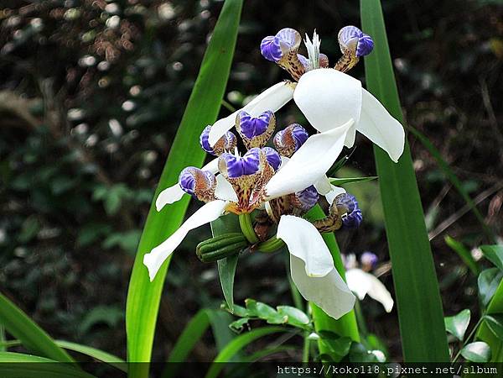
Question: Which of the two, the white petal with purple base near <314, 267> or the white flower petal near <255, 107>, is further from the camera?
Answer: the white flower petal

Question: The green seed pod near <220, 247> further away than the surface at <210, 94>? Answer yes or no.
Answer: no

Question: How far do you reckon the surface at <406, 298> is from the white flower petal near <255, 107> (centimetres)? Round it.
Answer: 12 cm

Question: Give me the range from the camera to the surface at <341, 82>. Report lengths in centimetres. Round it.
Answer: 36 cm

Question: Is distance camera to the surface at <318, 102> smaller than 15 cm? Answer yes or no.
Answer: no

